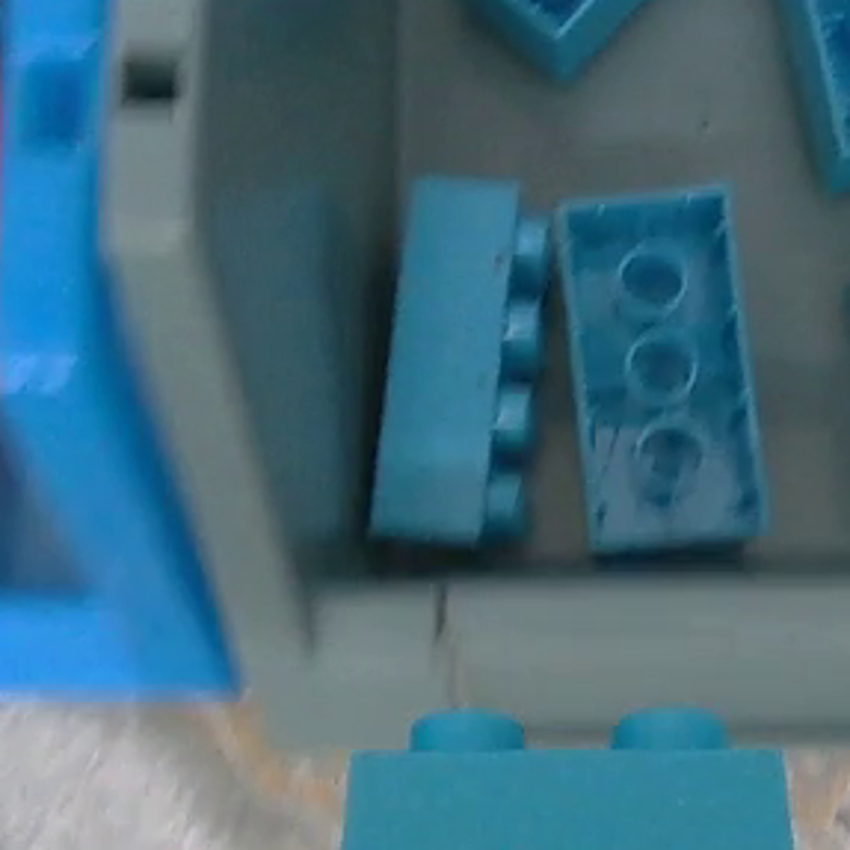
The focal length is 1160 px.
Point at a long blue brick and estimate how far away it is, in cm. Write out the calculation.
Position in the image: (650, 262)
Edge pixels: (642, 197), (682, 545)
Apparent size = sqrt((682 - 642)^2 + (545 - 197)^2) = 350 px
Actual size ≈ 6.3 cm
Distance from the camera = focal length * actual size / apparent size = 1160 * 6.3 / 350 = 20.9 cm
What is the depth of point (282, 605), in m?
0.157
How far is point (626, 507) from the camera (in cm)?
20.6
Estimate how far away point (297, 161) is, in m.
0.159
